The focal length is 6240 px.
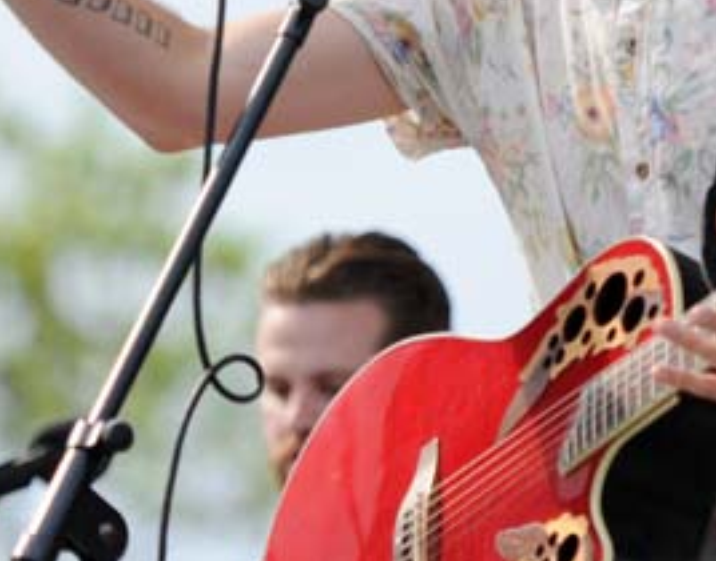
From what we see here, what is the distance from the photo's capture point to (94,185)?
1533 inches

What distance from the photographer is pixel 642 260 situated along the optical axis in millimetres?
6298

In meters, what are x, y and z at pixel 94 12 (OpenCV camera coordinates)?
(-0.31, -0.31, 7.26)

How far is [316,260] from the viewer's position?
392 inches

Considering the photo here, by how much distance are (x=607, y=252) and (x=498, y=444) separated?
1.13ft

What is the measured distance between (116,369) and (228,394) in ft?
2.40

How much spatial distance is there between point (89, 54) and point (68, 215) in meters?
31.3

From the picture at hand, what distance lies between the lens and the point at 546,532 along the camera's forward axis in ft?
20.8

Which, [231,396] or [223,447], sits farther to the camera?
[223,447]

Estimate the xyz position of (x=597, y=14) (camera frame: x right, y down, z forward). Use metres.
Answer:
(0.26, -0.29, 6.89)

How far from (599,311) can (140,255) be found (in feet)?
106

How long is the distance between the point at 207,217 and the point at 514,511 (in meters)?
0.50

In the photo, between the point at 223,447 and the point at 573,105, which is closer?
the point at 573,105

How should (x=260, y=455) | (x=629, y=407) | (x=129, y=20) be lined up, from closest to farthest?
(x=629, y=407) < (x=129, y=20) < (x=260, y=455)

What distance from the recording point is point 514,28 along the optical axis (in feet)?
23.4

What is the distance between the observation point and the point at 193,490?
122 ft

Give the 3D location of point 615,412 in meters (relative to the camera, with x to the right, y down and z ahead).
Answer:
(0.26, 0.13, 6.19)

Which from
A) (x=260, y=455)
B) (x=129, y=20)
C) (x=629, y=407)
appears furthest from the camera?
(x=260, y=455)

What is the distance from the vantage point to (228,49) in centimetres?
739

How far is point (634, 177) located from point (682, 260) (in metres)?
0.43

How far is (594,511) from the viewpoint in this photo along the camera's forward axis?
613 centimetres

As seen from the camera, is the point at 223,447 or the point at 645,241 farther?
the point at 223,447

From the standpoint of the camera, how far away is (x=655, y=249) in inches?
246
